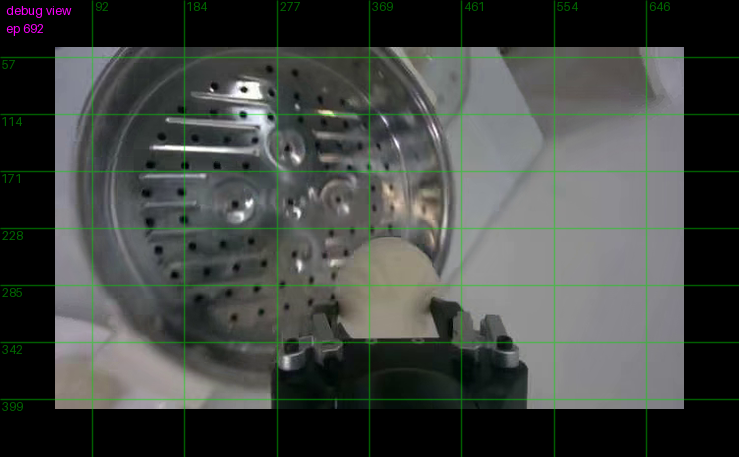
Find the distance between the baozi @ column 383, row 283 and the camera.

In this image, the depth of the baozi @ column 383, row 283 is roughly 8.8 inches.

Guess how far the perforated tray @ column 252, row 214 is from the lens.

The z-distance from the camera to the perforated tray @ column 252, row 214 is 11.9 inches.

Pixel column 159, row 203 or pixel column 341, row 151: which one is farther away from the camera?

Of the pair pixel column 159, row 203 and pixel column 341, row 151, the one farther out is pixel column 341, row 151.

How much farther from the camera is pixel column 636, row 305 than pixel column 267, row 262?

Along the optical axis, pixel column 636, row 305 is offset behind pixel column 267, row 262 by 3.2 inches.

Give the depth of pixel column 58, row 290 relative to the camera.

Seen from the camera, pixel column 58, row 290 lies at a depth of 13.5 inches.

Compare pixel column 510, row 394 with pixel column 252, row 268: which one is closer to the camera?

Comparing pixel column 510, row 394 and pixel column 252, row 268, the smaller distance from the camera belongs to pixel column 510, row 394.

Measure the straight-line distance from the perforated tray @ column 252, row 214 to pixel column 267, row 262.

Measured in 3D, the distance from the perforated tray @ column 252, row 214 to pixel column 267, row 262 is 1.9 inches.

